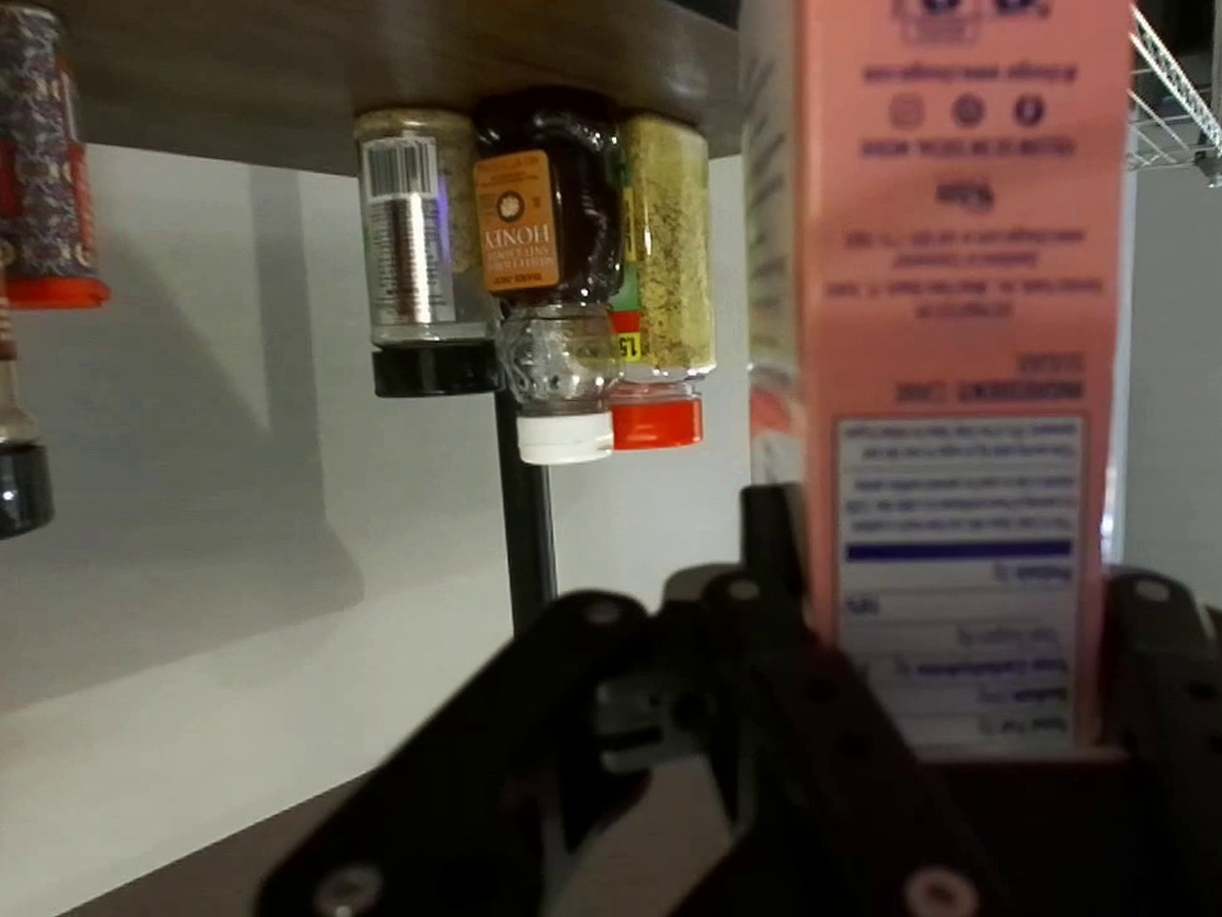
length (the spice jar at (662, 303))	14.4 cm
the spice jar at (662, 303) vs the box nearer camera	The box
